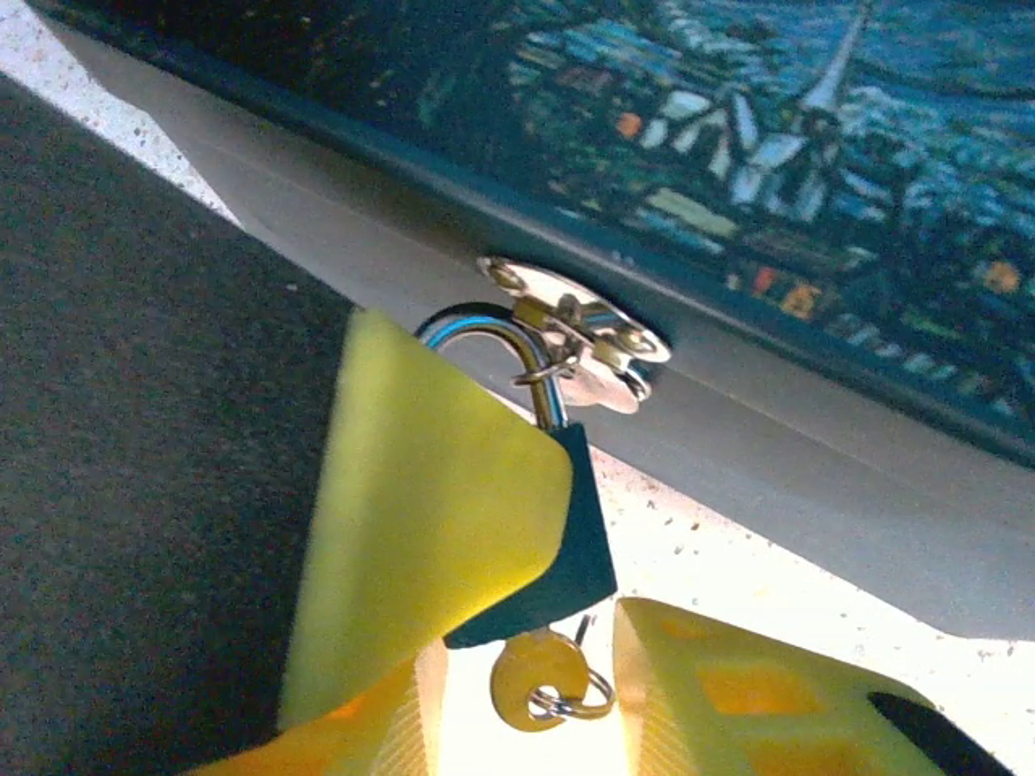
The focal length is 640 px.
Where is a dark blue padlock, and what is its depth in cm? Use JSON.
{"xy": [570, 550], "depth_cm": 8.2}
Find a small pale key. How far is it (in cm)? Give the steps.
Location: (539, 679)
Edge pixels: (512, 725), (564, 637)
Size in pixels = √((564 − 512)² + (725 − 637)²) = 102 px
Physical size ≈ 1.4 cm
Depth = focal length × physical size / size in pixels = 640 × 1.4 / 102 = 8.8 cm
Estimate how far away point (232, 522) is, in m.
0.048
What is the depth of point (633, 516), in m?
0.163
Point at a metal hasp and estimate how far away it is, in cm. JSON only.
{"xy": [574, 337], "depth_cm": 7.9}
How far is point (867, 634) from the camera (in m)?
0.149
